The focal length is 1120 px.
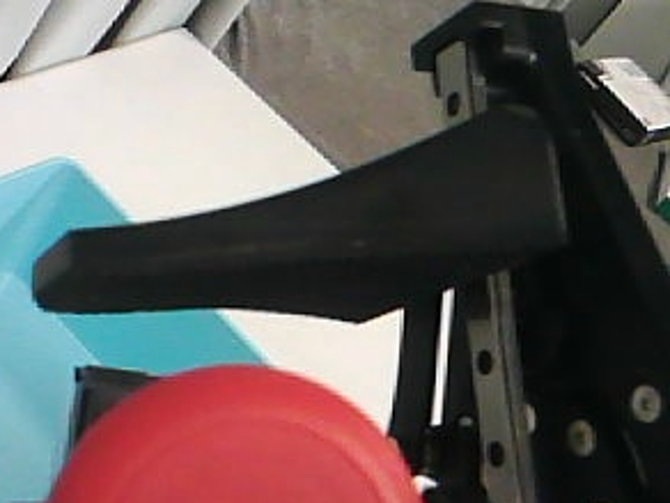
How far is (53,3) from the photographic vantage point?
0.871 m

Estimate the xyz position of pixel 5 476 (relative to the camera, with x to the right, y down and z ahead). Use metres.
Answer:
(-0.188, 0.128, 0.631)

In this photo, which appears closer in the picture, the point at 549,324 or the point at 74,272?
the point at 74,272

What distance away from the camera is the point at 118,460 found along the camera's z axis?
9.9 centimetres

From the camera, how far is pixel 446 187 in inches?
6.57

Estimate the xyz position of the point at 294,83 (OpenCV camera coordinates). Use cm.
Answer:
(-4.1, -17.1, 115.2)

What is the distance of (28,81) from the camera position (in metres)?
0.888

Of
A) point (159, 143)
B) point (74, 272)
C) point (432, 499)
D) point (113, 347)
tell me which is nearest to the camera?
point (432, 499)

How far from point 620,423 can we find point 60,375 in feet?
1.878

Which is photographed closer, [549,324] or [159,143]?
[549,324]

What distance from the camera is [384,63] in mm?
1289

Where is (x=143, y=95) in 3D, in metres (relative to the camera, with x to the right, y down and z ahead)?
(-0.166, -0.135, 0.968)

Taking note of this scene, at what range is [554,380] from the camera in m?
0.182

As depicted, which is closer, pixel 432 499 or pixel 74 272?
pixel 432 499

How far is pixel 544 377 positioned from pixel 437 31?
0.063 meters

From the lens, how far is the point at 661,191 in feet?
4.694

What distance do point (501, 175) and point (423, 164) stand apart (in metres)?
0.012

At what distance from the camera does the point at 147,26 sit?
1.024 metres

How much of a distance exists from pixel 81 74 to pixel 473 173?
0.812m

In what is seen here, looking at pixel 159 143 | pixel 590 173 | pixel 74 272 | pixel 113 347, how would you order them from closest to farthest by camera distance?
pixel 74 272 < pixel 590 173 < pixel 113 347 < pixel 159 143

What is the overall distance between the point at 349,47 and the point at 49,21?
1.522 ft

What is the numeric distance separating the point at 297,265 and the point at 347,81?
1068mm

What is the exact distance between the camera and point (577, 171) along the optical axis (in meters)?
0.177
